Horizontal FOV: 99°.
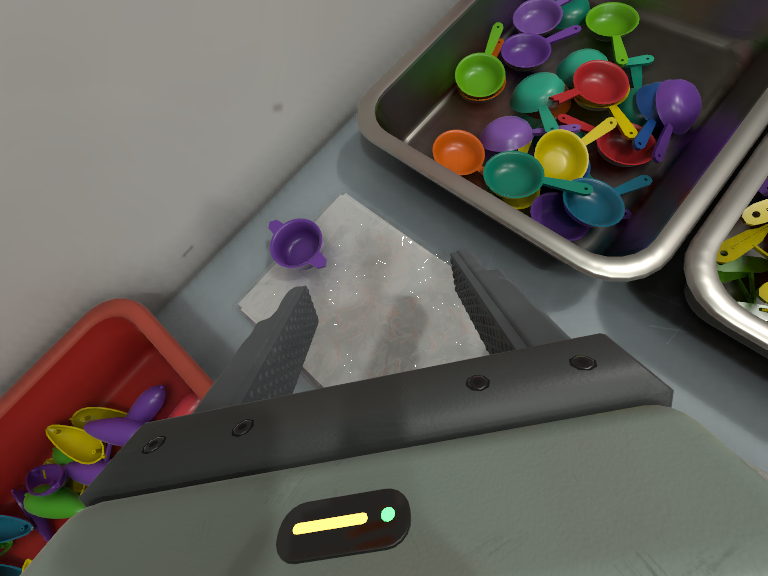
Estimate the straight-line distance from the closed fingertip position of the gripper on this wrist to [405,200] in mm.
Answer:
113

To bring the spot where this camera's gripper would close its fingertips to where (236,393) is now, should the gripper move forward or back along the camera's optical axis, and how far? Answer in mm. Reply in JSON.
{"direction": "back", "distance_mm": 83}

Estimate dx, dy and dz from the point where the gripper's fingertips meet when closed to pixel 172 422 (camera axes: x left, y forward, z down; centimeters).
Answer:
(4.9, -10.8, 3.2)

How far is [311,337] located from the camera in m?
0.17

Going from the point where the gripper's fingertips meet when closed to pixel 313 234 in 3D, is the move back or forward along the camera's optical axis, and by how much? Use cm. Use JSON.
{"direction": "forward", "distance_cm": 7.3}

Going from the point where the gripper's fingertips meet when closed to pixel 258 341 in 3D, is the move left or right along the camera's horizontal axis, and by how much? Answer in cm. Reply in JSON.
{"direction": "left", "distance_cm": 4.8}

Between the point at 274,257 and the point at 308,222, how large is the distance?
0.118 feet

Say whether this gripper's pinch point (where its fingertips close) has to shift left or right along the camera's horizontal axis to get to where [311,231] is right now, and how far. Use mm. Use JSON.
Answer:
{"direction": "left", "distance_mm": 55}

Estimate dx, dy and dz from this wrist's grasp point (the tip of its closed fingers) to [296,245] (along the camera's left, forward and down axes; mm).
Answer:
(68, 76, -34)

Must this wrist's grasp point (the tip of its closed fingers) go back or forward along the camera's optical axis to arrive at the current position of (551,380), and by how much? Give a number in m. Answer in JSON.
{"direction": "back", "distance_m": 0.123}

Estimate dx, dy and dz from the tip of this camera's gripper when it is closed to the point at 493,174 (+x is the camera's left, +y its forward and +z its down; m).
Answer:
(-0.082, 0.058, -0.084)

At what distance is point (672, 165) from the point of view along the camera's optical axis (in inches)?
9.38

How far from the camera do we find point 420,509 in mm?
46

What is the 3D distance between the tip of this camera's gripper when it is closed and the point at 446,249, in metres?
0.09

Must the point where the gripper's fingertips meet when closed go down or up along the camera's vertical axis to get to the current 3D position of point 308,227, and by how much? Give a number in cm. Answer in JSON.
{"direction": "up", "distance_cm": 4.7}

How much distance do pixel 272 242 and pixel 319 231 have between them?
37 millimetres

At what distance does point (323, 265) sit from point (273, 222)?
5.7 cm

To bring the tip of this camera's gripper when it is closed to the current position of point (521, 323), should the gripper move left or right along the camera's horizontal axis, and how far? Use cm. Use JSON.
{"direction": "right", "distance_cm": 4.3}

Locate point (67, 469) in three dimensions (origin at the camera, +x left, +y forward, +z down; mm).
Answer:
(213, 222, 122)

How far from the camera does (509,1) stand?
11.40 inches
